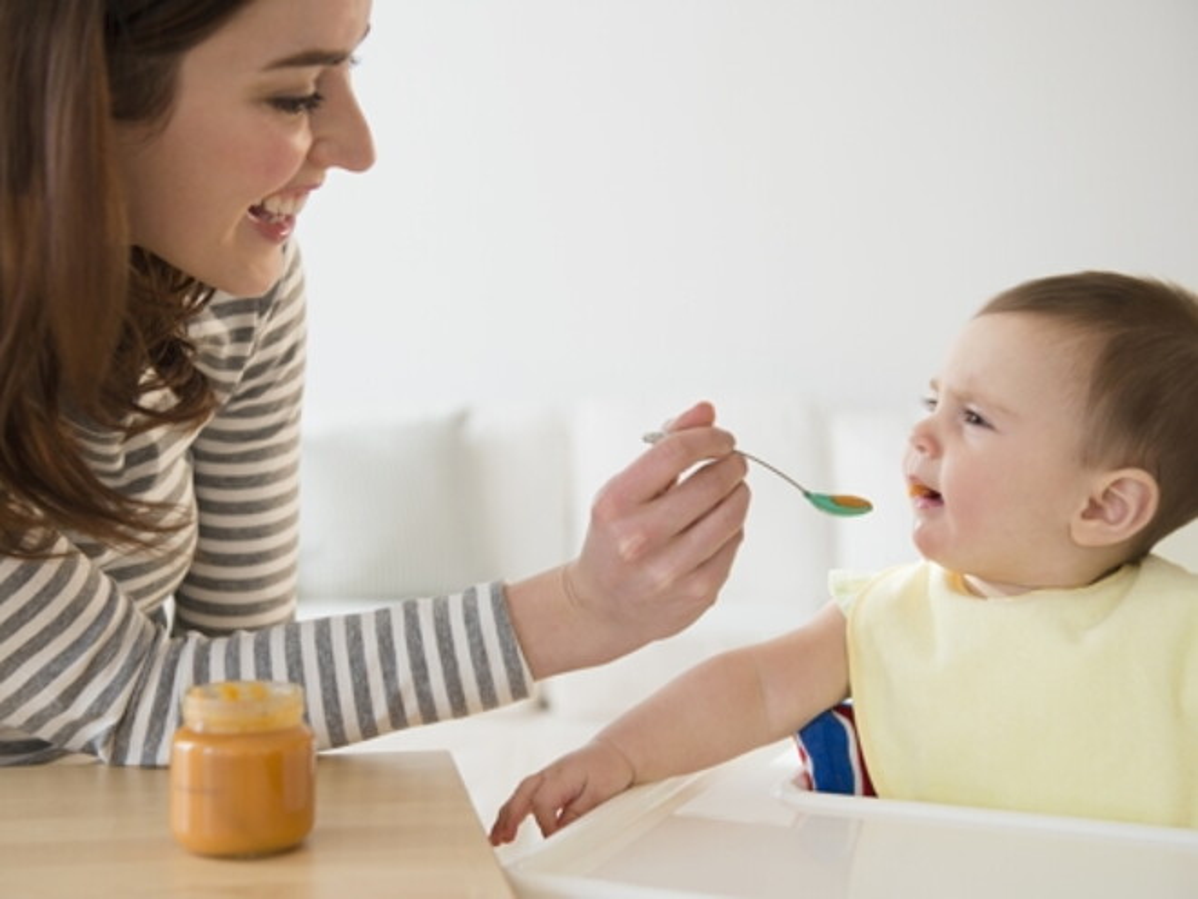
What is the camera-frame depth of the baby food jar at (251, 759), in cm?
86.7
